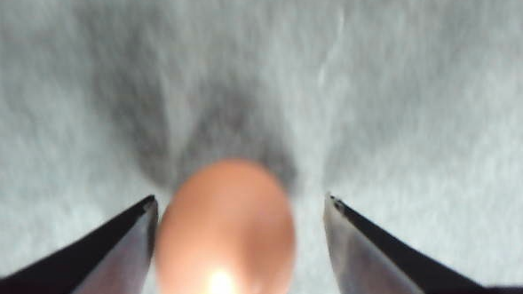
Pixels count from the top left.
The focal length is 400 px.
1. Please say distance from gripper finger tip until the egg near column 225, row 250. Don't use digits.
Three centimetres.
